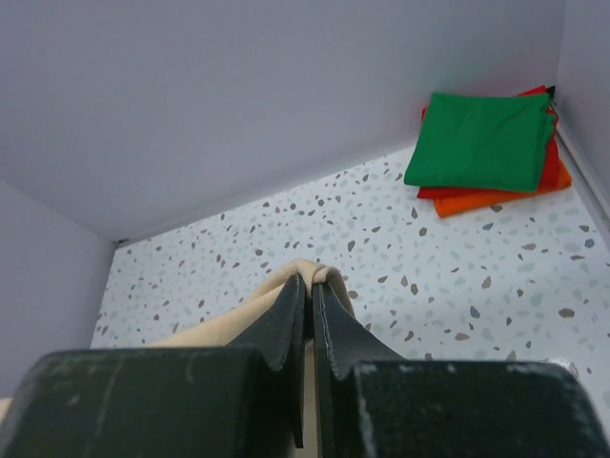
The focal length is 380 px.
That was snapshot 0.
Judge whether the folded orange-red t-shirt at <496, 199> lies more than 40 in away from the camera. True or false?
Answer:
False
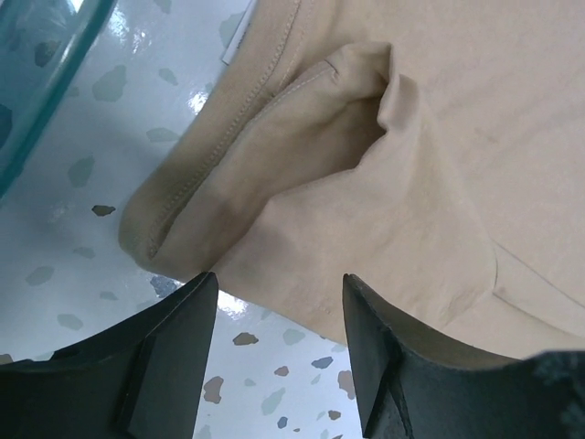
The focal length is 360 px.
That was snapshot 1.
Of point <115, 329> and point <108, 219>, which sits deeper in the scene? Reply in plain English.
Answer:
point <108, 219>
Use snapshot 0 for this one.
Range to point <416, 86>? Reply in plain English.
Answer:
28.0 in from the camera.
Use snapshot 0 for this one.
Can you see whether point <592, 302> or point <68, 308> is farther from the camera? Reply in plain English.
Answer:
My answer is point <68, 308>.
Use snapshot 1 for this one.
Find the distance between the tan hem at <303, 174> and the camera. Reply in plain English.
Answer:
That's 7.1 in.
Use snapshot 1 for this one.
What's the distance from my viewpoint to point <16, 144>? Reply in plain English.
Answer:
Estimated at 5.4 in.
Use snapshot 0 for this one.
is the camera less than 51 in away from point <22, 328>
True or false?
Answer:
True
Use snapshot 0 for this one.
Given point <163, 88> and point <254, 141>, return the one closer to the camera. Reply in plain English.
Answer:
point <163, 88>
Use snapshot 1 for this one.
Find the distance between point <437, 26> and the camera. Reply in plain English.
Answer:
Depth: 7.8 in.
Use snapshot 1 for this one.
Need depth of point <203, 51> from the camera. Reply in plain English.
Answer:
Approximately 6.1 in.
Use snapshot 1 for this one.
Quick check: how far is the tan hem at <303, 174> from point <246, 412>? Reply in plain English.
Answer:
The distance is about 6.0 in.
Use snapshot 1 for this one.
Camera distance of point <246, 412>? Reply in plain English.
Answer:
Around 8.7 in.
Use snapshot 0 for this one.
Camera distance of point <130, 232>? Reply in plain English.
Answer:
Roughly 41.9 in.
